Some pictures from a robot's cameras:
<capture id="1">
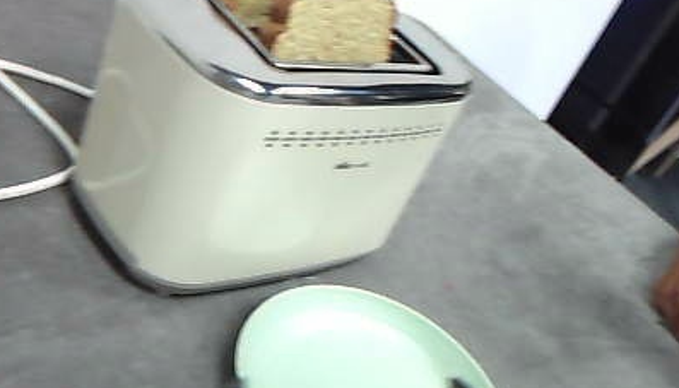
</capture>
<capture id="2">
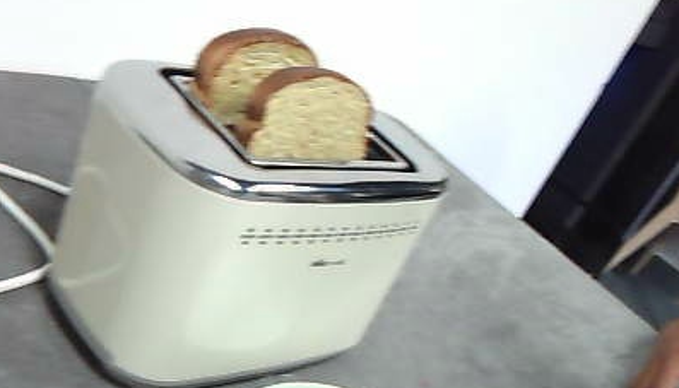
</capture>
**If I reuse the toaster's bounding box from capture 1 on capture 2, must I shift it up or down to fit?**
down

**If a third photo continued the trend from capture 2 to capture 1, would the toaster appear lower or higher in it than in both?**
higher

